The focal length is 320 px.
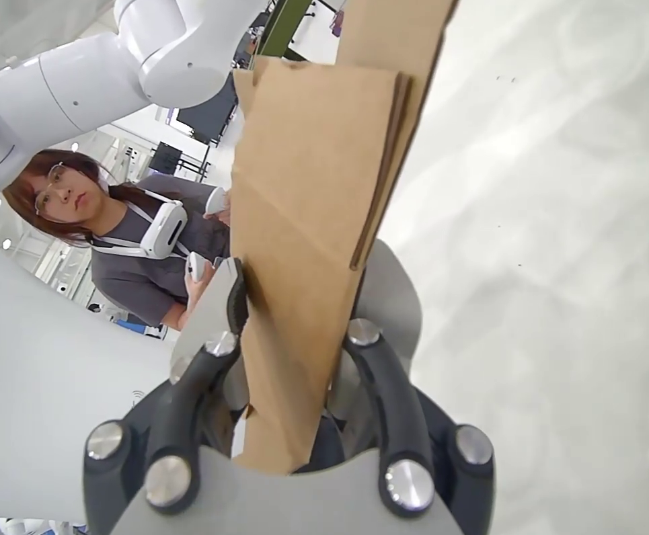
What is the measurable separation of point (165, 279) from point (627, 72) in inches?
36.83

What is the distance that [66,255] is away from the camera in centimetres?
416.4

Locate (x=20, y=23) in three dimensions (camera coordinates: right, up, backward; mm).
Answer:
(-4025, 3242, -3561)

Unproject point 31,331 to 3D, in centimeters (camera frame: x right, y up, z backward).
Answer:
(-26.7, -5.8, -26.5)

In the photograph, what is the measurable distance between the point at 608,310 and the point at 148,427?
0.863 ft

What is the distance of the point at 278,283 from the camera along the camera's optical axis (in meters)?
0.11

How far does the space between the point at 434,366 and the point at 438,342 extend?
0.077 ft

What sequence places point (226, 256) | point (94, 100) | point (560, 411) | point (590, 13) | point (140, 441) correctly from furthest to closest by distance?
point (226, 256), point (94, 100), point (590, 13), point (560, 411), point (140, 441)

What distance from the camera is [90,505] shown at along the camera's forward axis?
0.05 meters

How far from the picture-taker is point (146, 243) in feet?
2.60

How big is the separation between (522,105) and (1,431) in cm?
54.5

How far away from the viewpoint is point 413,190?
0.42 meters

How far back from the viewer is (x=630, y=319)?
19.6 cm

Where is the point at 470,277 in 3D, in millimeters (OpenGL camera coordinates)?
(137, -9, -310)

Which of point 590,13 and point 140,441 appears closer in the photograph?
point 140,441

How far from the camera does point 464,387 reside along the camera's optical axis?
0.924ft

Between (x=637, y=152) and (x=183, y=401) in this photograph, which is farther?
(x=637, y=152)

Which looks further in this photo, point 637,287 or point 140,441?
point 637,287

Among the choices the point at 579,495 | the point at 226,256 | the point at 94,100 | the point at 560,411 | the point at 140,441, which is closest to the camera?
the point at 140,441

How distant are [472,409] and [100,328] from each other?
1.251 feet

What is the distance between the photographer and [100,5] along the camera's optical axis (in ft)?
15.11

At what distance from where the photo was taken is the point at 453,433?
70 mm

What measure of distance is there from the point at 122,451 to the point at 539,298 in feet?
0.91
